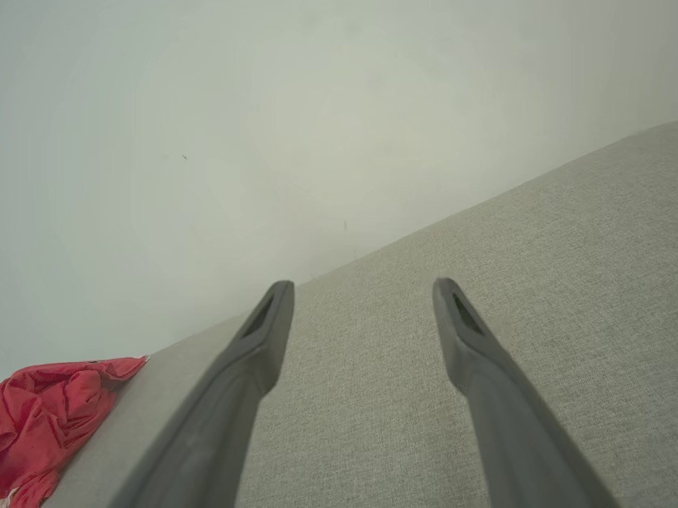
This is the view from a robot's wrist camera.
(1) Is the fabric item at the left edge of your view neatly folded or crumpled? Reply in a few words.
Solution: Crumpled in a heap
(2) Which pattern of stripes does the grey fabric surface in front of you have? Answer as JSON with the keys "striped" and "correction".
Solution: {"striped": false, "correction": "The grey fabric surface is plain, with no stripes."}
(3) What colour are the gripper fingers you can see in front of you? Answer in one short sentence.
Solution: The gripper fingers are grey.
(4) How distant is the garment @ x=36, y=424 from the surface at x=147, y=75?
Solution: 52.9 cm
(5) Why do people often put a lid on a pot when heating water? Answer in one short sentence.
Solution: A lid keeps the heat in, so the water boils sooner.
